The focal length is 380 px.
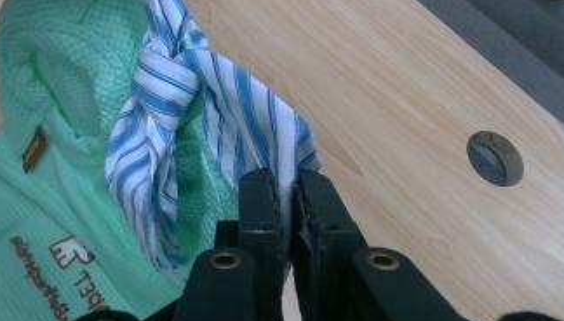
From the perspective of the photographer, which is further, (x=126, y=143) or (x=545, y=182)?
(x=545, y=182)

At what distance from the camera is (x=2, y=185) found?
209mm

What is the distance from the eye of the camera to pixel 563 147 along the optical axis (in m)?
0.337

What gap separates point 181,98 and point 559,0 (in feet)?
5.824

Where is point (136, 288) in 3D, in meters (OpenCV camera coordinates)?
(-0.078, 0.069, 0.194)

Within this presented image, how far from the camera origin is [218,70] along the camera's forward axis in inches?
3.60

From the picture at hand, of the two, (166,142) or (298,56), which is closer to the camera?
(166,142)

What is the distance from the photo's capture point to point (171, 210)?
9.8 cm

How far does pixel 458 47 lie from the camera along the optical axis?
1.188ft

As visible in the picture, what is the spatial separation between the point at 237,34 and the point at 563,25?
4.965 ft

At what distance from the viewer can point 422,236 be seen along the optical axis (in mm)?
269

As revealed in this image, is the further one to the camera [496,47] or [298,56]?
[496,47]

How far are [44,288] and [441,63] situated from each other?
1.135 feet

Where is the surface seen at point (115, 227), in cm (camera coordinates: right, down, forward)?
(-8.9, 3.6, 19.4)

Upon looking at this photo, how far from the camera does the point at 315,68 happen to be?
1.022ft

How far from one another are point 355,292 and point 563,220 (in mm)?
311

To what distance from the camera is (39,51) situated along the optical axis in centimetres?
13.6
